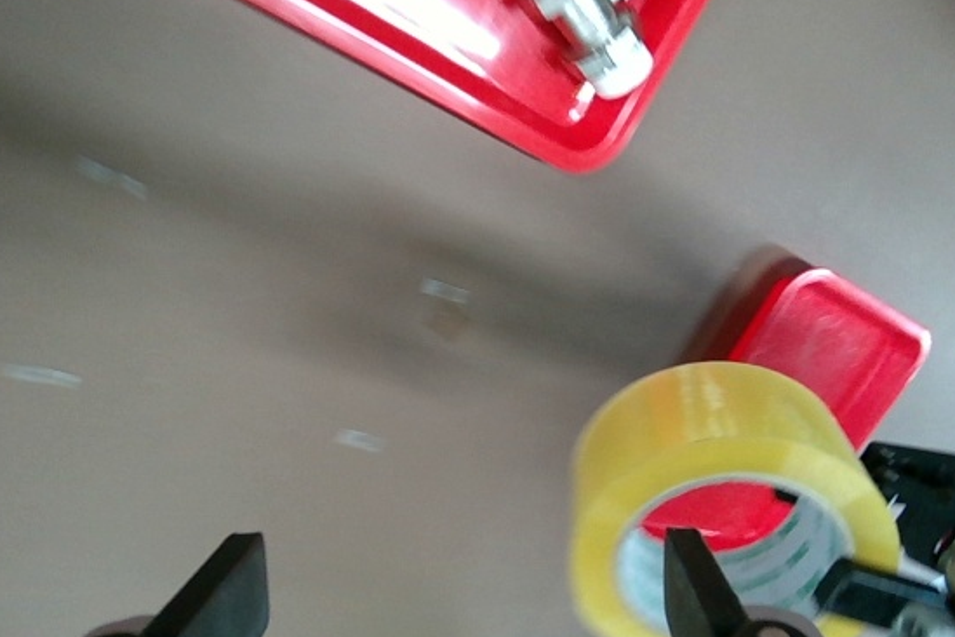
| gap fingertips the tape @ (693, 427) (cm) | 11 |
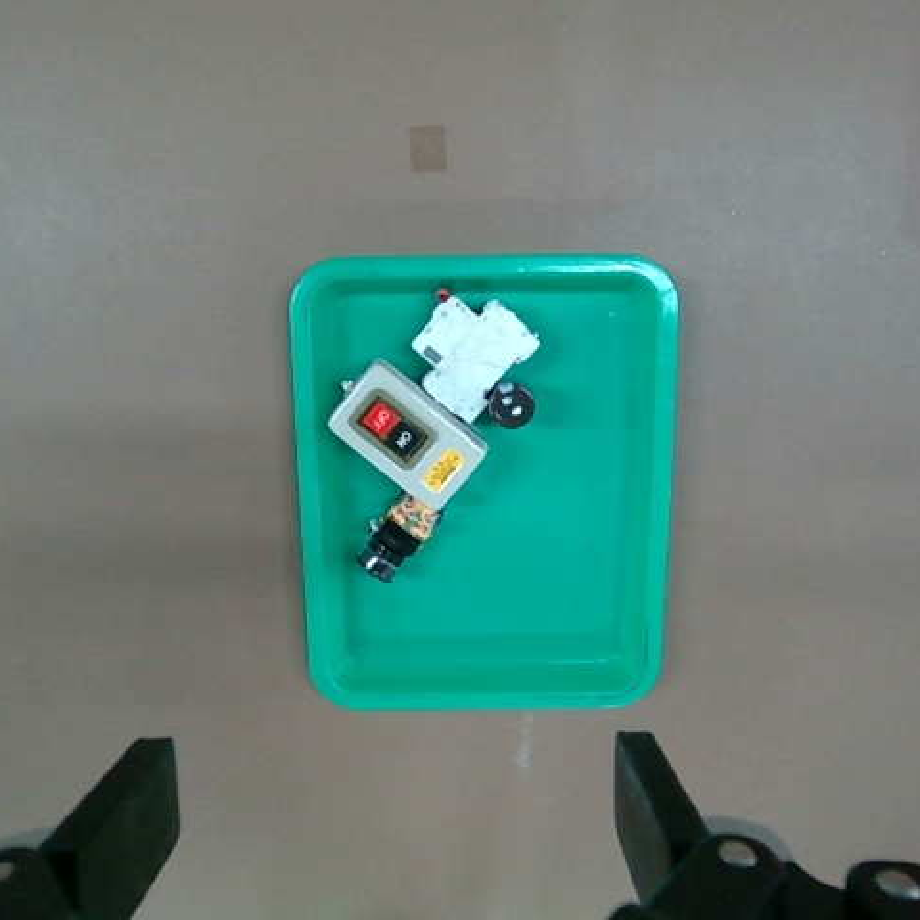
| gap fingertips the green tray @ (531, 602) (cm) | 42 |
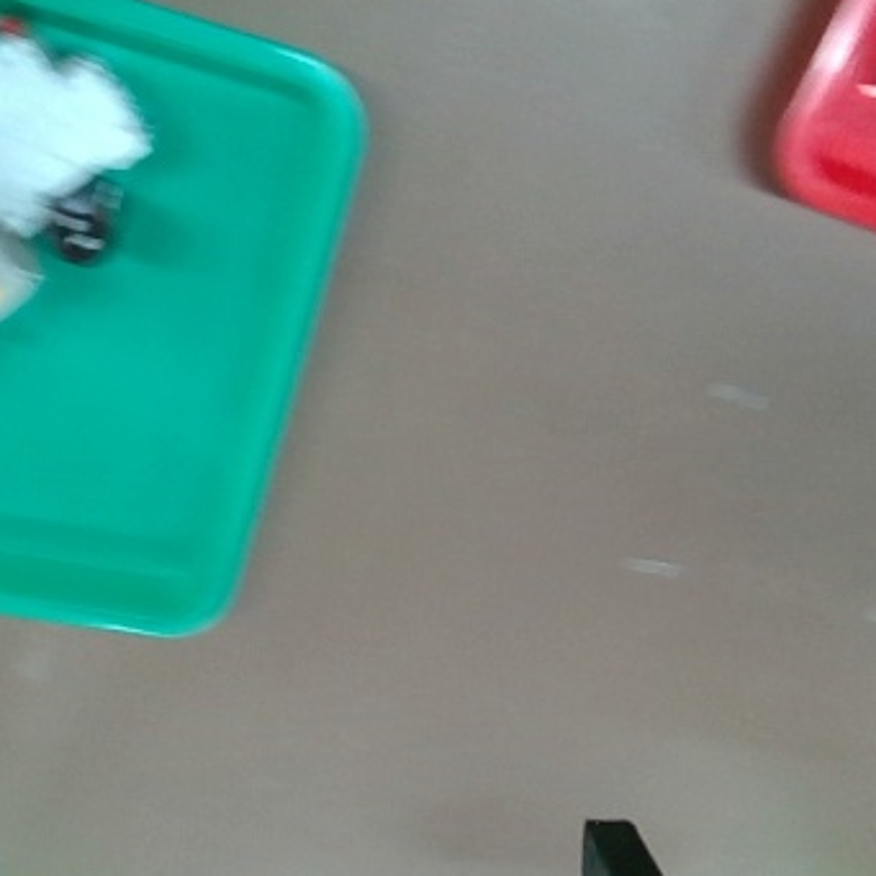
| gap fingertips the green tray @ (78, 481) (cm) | 43 |
